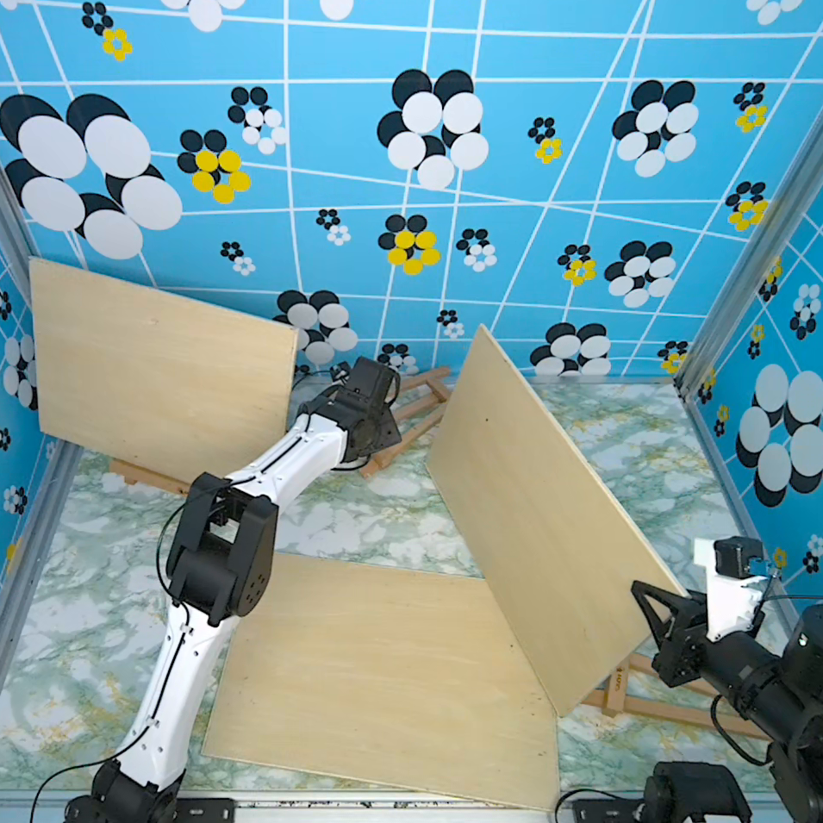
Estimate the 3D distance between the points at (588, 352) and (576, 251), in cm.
24.1
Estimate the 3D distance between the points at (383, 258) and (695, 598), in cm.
69.9
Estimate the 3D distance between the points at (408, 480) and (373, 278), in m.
0.356
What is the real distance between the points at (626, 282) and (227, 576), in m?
0.872
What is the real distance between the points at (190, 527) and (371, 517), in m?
0.451
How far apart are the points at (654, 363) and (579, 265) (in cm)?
29.5
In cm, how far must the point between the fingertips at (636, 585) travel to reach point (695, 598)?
6.8
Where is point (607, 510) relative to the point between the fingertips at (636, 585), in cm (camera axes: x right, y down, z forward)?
-2.4, -7.8, 1.6
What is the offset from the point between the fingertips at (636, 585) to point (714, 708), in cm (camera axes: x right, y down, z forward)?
4.1, 10.0, -7.2
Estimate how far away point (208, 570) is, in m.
0.631
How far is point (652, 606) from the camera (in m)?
0.660
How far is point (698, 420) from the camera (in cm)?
122.3
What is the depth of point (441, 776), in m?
0.787
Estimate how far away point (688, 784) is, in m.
0.662
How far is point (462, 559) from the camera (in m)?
0.991
